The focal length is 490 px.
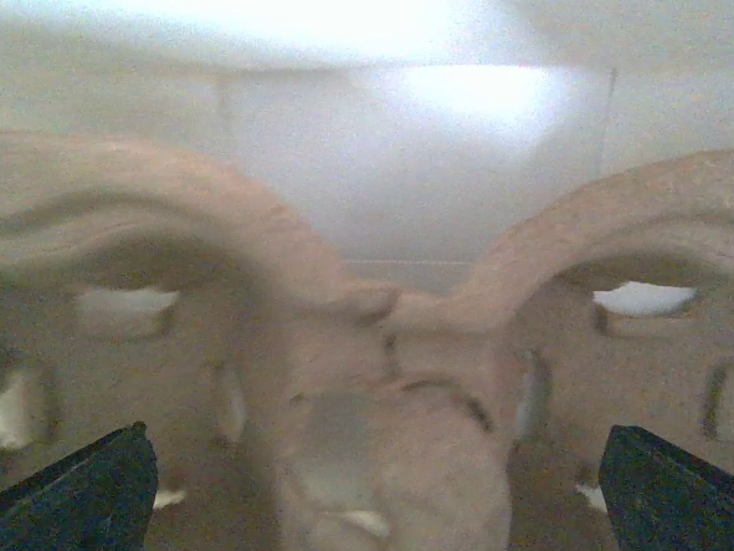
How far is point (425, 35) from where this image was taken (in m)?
0.109

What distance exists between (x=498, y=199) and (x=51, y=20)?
0.371 feet

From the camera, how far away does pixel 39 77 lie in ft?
0.380

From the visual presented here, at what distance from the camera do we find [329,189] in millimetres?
121

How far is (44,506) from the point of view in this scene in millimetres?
64

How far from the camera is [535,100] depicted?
112 mm

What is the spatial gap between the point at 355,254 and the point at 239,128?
0.137ft

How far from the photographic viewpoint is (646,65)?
0.355ft

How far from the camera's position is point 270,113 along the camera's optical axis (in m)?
0.116

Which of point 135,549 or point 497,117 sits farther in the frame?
point 497,117

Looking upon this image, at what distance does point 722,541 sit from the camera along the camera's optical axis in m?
0.063

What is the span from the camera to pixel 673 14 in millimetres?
105

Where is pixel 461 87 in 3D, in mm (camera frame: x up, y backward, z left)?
(43, -112, -22)

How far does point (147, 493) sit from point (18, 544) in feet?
0.109

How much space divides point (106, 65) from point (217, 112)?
2.8 cm

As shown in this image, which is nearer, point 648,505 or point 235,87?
point 648,505

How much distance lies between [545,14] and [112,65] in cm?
10.0

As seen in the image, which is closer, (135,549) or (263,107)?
(135,549)

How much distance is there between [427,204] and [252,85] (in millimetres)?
50

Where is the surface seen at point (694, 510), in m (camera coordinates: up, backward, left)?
(-0.033, -0.068, -0.046)

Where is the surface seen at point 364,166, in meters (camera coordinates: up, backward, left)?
(0.027, -0.119, 0.001)
